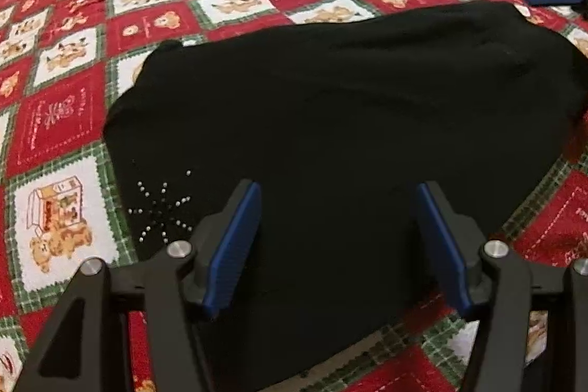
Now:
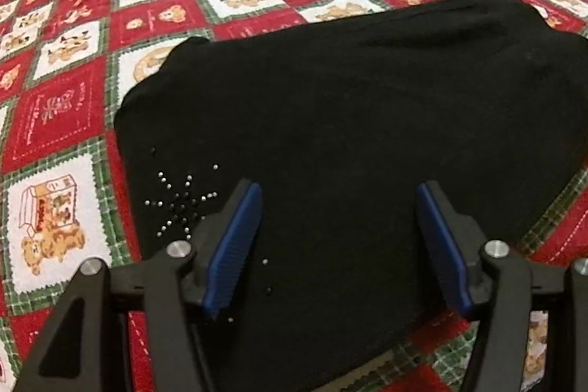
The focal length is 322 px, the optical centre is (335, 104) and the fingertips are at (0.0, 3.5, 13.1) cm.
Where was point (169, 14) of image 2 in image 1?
[164, 21]
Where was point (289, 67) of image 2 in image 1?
[279, 70]
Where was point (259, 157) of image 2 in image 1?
[252, 153]
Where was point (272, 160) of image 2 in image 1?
[268, 160]
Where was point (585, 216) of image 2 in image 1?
[566, 205]
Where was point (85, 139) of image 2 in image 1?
[88, 142]
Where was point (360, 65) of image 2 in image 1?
[345, 67]
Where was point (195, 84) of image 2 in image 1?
[185, 90]
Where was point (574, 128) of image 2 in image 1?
[552, 123]
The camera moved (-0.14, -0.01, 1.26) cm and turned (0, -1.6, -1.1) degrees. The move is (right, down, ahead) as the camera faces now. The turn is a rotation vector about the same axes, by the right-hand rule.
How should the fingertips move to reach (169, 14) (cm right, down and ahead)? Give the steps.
In image 1: (164, 21)
Lens distortion: too large to triangulate
Estimated depth ≈ 26.4 cm
Right of the camera ≈ -15.6 cm
Down from the camera ≈ -8.4 cm
Offset = (right, down, depth) - fingertips = (-15.6, -8.4, 26.4) - (0.0, 3.5, 13.1) = (-15.6, -11.9, 13.3) cm
Between the fingers? no
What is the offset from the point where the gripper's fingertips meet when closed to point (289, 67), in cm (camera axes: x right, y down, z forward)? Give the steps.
In image 1: (279, 70)
Lens distortion: small
Corrected for the turn = (279, 70) rotated by (0, 1.6, 1.1) degrees = (289, 69)
Parallax in y = 69 - 67 = 2 px, too small to triangulate
Estimated depth ≈ 16.5 cm
Right of the camera = (x - centre x) × depth / focal length = (289 - 335) × 16.5 / 322 = -2.4 cm
Down from the camera = (y - centre y) × depth / focal length = (67 - 104) × 16.5 / 322 = -1.9 cm
Offset = (right, down, depth) - fingertips = (-2.4, -1.9, 16.5) - (0.0, 3.5, 13.1) = (-2.4, -5.4, 3.4) cm
Between the fingers? no
